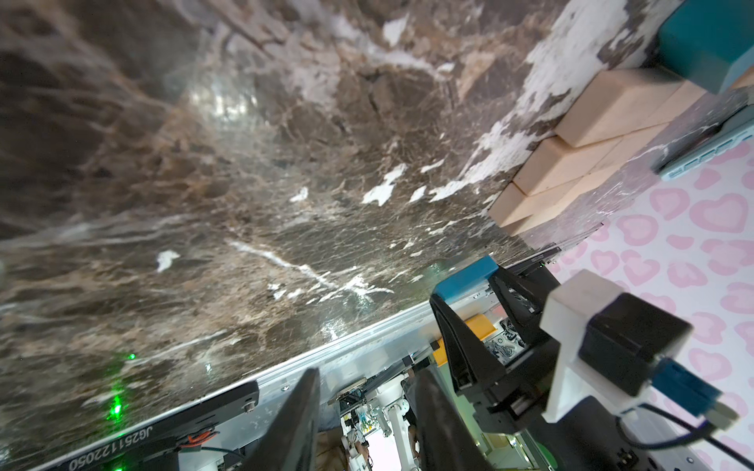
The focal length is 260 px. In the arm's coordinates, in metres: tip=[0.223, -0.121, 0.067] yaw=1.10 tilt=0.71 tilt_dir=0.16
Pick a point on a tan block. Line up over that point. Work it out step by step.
Tan block: pixel (624, 95)
Spot straight below the gripper: (312, 251)
Gap right in the image ≈ 0.149 m
Gap up in the image ≈ 0.038 m
Image right, in the arm's axes = (cos(yaw), sin(yaw)) = (cos(1.10), sin(1.10)) = (0.454, 0.891)
Image up, in the arm's axes = (-sin(yaw), cos(yaw)) = (-0.891, 0.454)
Move = gap right × image right + gap up × image up = 0.149 × (0.454, 0.891) + 0.038 × (-0.891, 0.454) = (0.034, 0.150) m
Goal = tip + move = (0.223, -0.121) + (0.034, 0.150) = (0.257, 0.029) m
Length of the move = √(0.034² + 0.150²) = 0.154 m
Lined up already (within 0.02 m)? 0.154 ≥ 0.02, so no
